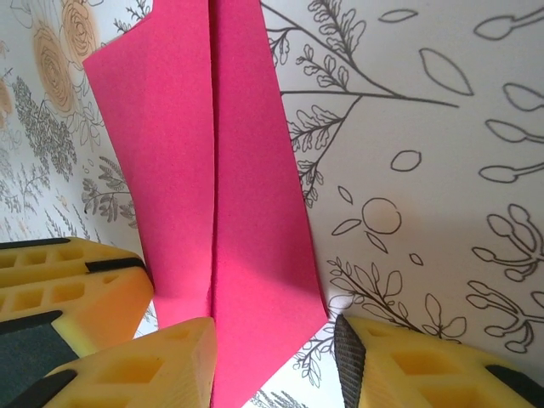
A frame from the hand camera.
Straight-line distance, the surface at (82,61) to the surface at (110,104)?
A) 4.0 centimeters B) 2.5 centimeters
B
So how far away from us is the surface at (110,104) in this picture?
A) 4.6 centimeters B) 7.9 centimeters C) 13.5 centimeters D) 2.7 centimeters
C
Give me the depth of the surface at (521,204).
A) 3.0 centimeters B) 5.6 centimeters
B
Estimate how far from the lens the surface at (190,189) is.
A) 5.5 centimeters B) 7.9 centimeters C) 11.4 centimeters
C
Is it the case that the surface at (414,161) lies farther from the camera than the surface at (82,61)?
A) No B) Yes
A
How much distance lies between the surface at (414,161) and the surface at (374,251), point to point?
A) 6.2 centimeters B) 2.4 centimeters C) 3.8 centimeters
B
